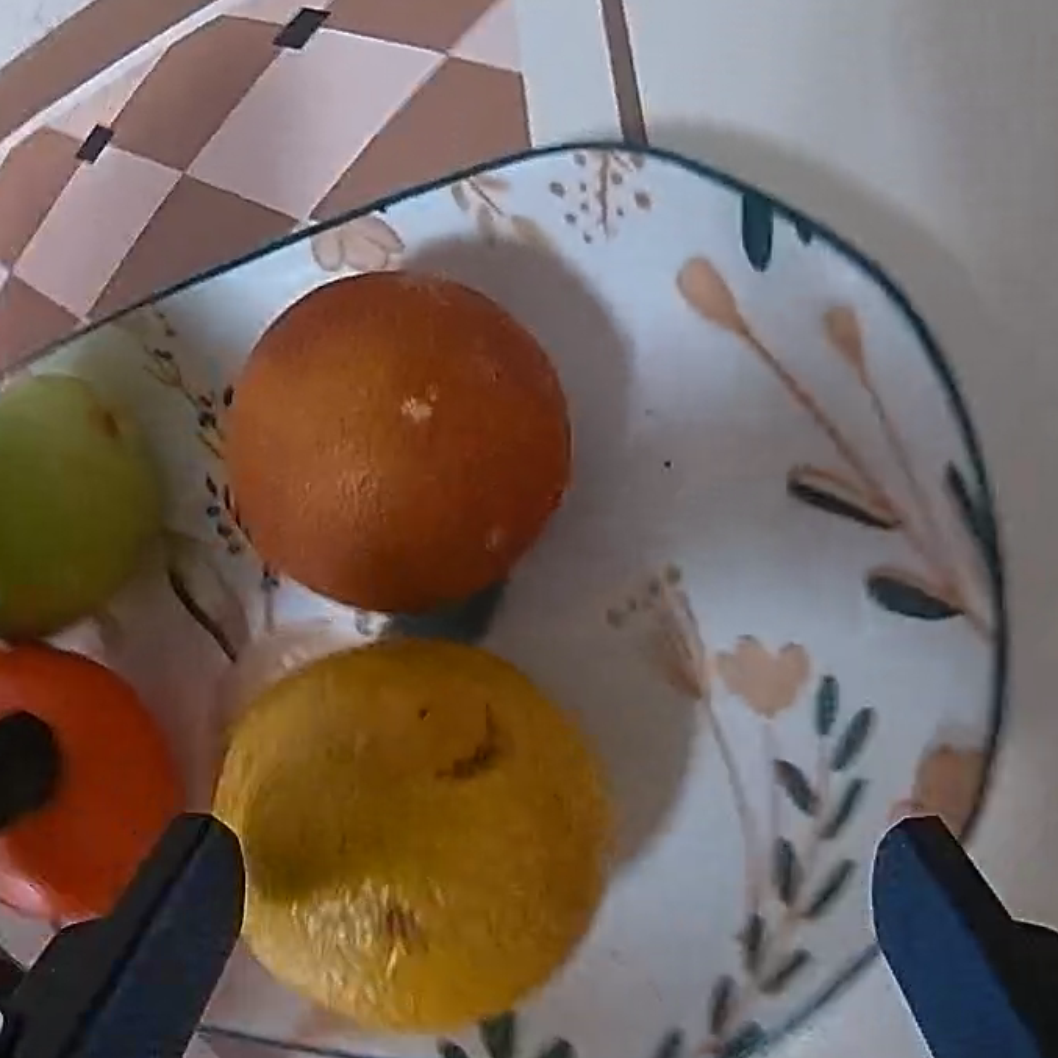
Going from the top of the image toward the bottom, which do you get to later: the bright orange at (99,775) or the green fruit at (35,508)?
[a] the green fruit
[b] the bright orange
[b]
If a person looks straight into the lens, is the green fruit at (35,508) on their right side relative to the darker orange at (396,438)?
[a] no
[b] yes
[b]
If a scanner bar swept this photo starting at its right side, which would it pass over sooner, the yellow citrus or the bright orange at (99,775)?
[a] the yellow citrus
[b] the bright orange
[a]
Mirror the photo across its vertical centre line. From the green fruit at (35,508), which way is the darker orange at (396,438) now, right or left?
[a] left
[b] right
[a]
